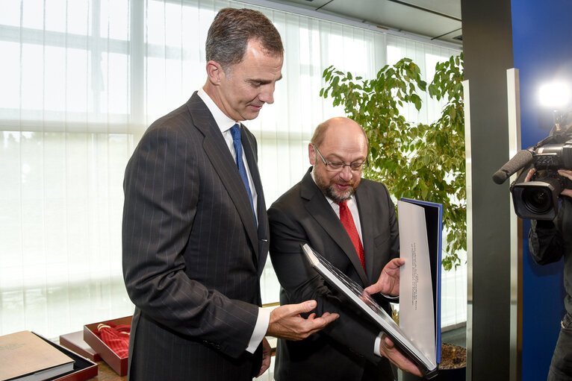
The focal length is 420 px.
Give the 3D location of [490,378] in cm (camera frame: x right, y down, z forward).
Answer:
(98, 91, 204)

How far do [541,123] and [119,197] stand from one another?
2828mm

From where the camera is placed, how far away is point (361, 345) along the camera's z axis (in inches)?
53.0

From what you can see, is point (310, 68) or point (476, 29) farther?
point (310, 68)

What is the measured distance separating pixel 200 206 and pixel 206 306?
0.24 m

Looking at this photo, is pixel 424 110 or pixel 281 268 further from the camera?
pixel 424 110

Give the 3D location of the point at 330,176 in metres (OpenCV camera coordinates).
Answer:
(0.17, -0.06, 1.65)

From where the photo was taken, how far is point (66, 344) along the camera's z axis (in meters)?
1.69

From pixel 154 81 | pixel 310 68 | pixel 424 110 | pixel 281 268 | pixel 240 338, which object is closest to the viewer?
pixel 240 338

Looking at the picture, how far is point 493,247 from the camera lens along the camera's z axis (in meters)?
1.99

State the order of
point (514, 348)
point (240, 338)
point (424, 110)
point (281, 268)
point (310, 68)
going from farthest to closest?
point (424, 110) > point (310, 68) > point (514, 348) > point (281, 268) > point (240, 338)

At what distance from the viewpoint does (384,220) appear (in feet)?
5.50

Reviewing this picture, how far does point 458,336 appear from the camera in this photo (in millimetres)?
4625

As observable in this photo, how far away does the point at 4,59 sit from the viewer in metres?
2.85

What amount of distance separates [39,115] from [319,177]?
236 centimetres

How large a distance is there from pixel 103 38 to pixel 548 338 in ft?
11.0

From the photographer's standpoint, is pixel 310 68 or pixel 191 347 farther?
pixel 310 68

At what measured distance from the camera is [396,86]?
258cm

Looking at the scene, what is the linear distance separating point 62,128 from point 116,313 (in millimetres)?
1460

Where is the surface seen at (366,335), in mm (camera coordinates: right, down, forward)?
(253, 459, 1339)

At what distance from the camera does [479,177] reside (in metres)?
2.04

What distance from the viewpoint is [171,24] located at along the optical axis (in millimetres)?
3475

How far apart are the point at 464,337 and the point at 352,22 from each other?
3.57 metres
